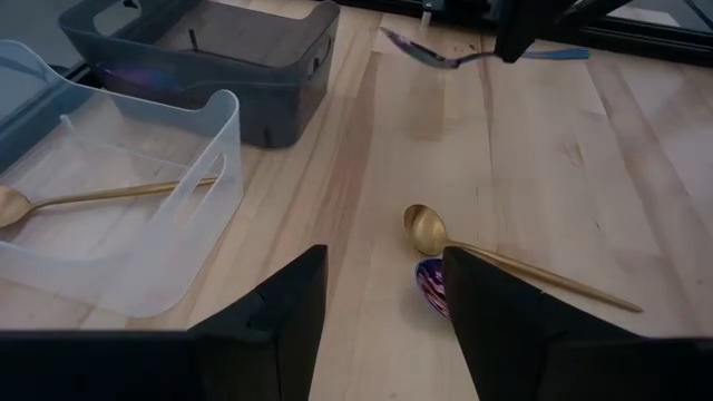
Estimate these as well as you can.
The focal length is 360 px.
Q: Does the iridescent spoon at (421, 54) miss out on being the less distant of it and the gold spoon at (425, 224) from the lens?
A: yes
Q: First claim: the iridescent spoon at (421, 54) is nearer the camera than the gold spoon at (425, 224). Second claim: the gold spoon at (425, 224) is nearer the camera than the iridescent spoon at (421, 54). Which is true, the second claim or the first claim?
A: the second claim
Q: From the camera's view, which side of the iridescent spoon at (421, 54), left or right, is farther from the gripper?
A: right
Q: In the camera image, with column numbers increasing leftward, does the iridescent spoon at (421, 54) have a smaller or larger column number than the gripper?
A: smaller
